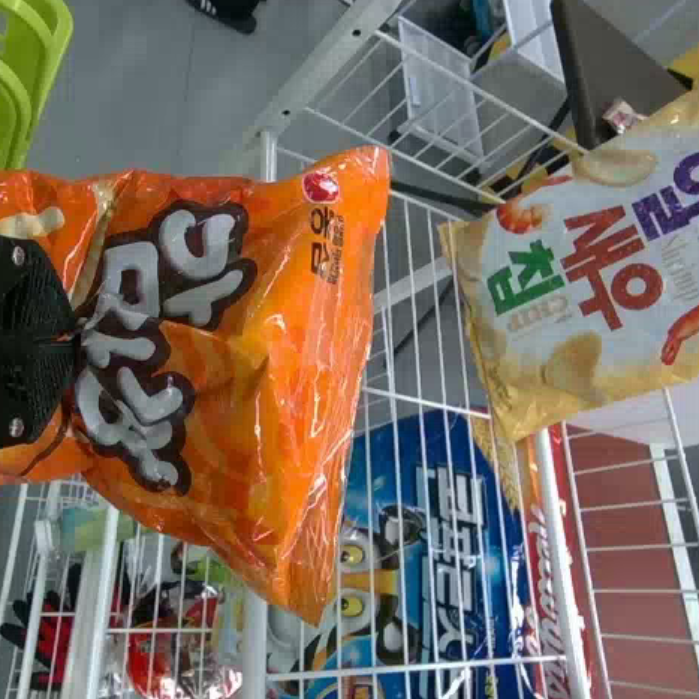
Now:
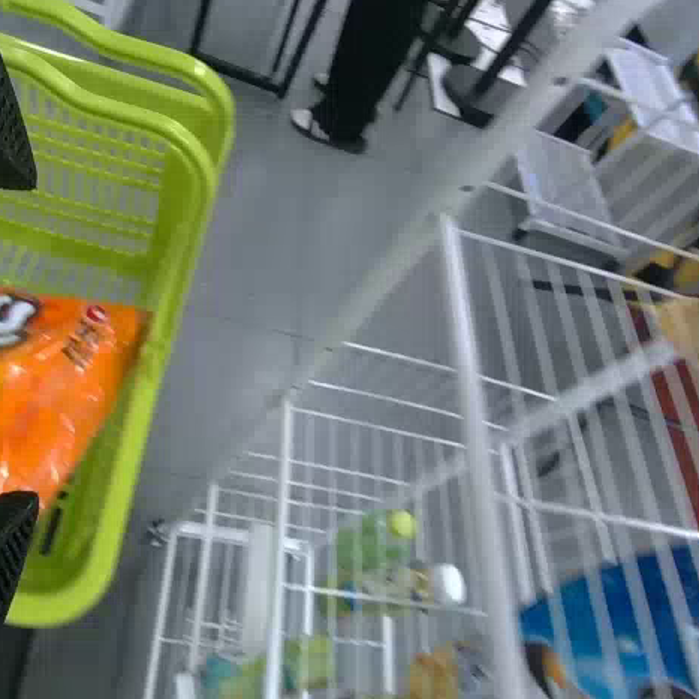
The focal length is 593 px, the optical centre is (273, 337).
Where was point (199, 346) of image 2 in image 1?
hidden
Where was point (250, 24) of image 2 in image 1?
out of view
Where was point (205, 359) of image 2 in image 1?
hidden
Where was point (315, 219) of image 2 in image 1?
[196, 99]
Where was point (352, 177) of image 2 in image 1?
[238, 58]
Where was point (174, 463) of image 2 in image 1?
hidden
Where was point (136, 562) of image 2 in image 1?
hidden
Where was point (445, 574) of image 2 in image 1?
hidden
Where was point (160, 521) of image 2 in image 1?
hidden
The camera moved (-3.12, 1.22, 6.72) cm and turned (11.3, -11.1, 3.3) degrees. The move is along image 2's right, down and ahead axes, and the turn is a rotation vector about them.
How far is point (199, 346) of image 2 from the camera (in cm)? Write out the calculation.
In image 1: hidden, so can't triangulate
Depth ≈ 138.7 cm
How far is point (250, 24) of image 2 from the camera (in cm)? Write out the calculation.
In image 1: out of view, so can't triangulate
Depth ≈ 211.6 cm
